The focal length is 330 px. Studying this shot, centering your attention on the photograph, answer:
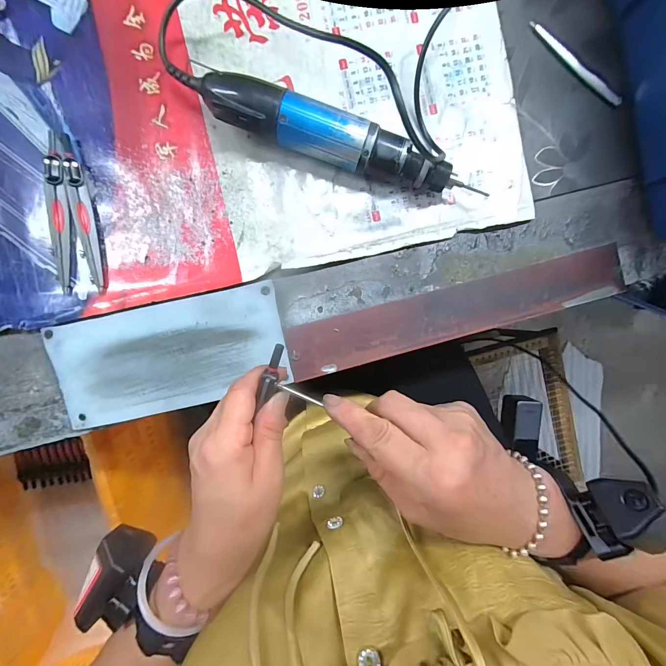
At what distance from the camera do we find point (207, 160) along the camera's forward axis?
29.1 centimetres

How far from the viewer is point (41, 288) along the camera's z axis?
0.941ft

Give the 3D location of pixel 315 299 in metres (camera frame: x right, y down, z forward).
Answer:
(-0.016, -0.031, 0.303)

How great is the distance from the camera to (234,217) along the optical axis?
0.29 meters

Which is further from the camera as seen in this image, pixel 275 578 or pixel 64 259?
pixel 64 259

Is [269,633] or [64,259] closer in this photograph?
[269,633]

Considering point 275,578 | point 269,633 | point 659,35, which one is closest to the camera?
point 269,633

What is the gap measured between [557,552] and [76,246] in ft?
1.41

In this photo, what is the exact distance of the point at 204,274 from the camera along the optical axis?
11.55 inches

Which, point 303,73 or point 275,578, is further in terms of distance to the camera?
point 303,73

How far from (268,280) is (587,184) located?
1.025ft

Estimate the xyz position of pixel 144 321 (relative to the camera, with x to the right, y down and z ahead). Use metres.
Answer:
(-0.164, -0.010, 0.289)

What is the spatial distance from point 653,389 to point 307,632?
1290mm

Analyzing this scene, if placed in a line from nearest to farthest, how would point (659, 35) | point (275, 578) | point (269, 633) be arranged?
point (269, 633), point (275, 578), point (659, 35)

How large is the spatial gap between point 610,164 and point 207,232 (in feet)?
1.25

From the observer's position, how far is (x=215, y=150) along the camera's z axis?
291 mm

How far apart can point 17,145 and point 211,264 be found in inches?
7.59

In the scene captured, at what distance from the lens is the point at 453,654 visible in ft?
0.54

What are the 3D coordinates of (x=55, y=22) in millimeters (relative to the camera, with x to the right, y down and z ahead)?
(-234, -262, 280)

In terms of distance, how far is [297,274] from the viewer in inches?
11.79

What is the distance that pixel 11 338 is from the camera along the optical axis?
28.9 centimetres

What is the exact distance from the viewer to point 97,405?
0.29m

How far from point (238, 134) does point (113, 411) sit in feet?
0.87
